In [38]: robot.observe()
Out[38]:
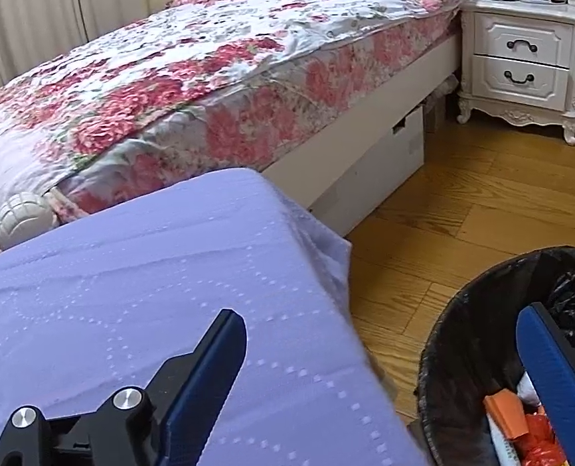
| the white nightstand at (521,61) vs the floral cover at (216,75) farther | the white nightstand |
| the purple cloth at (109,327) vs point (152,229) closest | the purple cloth at (109,327) |
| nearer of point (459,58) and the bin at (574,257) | the bin at (574,257) |
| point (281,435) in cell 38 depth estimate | 6.9 in |
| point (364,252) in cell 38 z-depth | 46.0 in |
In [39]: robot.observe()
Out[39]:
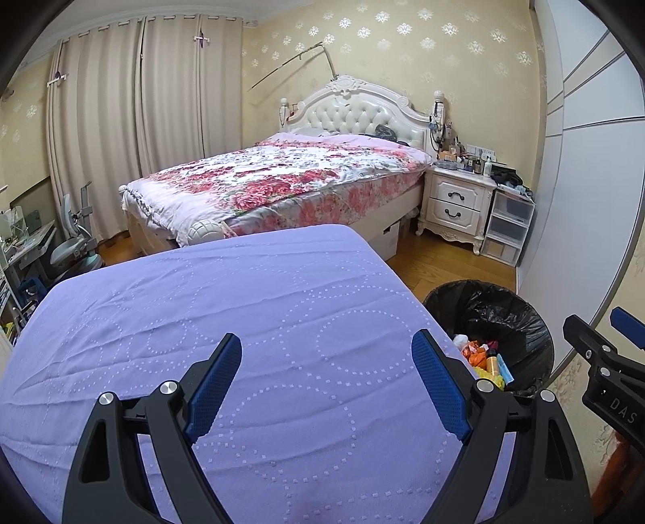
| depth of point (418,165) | 54.3 in |
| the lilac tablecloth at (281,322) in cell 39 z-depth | 10.8 in |
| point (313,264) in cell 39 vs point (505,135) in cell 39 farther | point (505,135) in cell 39 |
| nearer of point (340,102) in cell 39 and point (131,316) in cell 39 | point (131,316) in cell 39 |
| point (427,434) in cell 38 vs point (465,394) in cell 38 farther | point (465,394) in cell 38 |
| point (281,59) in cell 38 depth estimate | 30.3 in |
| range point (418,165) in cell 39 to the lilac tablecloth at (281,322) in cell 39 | 57.5 in |
